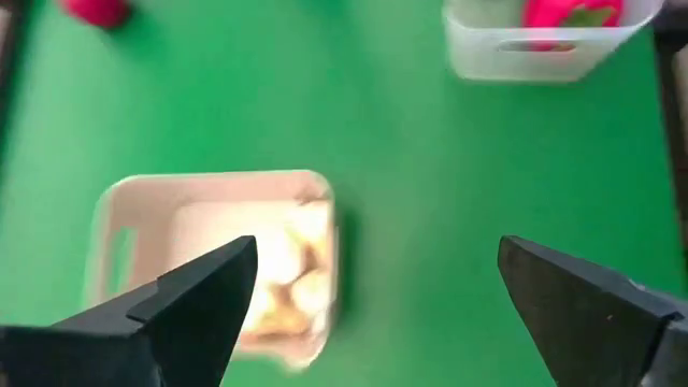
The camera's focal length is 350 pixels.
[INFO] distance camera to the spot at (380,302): 31.1 cm
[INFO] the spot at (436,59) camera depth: 35.0 cm
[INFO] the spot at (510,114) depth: 32.4 cm
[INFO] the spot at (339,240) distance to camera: 32.7 cm
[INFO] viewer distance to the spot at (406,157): 33.4 cm
